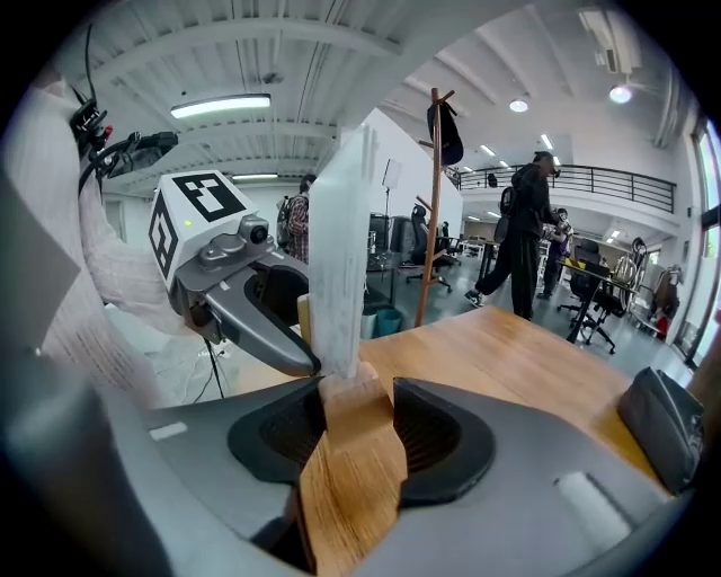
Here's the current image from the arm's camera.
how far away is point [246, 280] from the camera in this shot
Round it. Roughly 12 cm from the viewpoint.
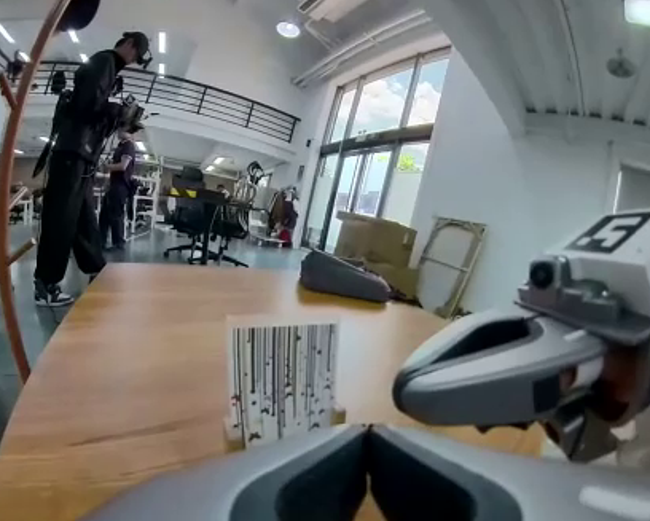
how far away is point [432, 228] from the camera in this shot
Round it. Roughly 287 cm from the viewpoint.
